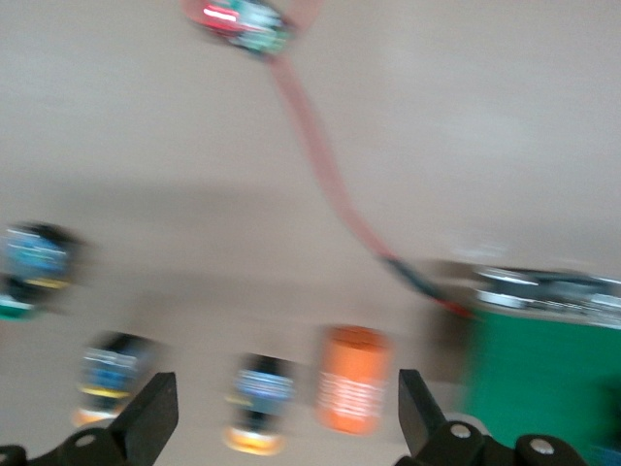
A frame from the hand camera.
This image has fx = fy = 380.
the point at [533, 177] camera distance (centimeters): 31
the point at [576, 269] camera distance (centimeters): 33
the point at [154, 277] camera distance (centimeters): 33
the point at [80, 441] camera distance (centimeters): 10
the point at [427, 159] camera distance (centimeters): 31
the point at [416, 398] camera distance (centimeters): 13
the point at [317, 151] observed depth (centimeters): 31
